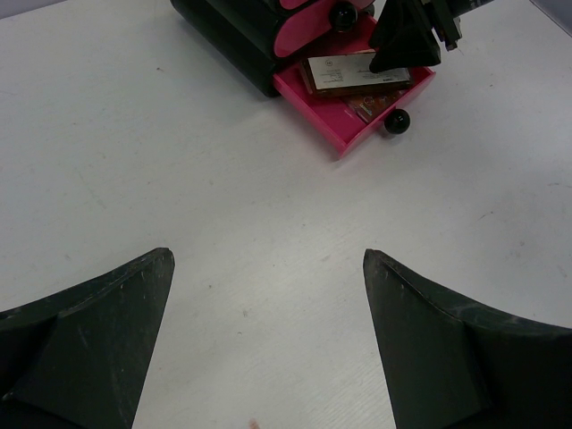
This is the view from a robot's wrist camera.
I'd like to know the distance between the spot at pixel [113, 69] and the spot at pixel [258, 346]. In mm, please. 385
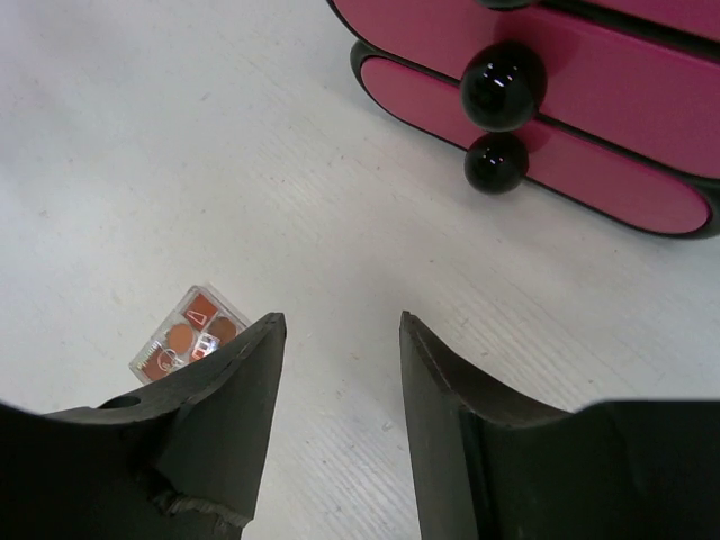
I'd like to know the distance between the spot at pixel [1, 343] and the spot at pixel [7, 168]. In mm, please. 144
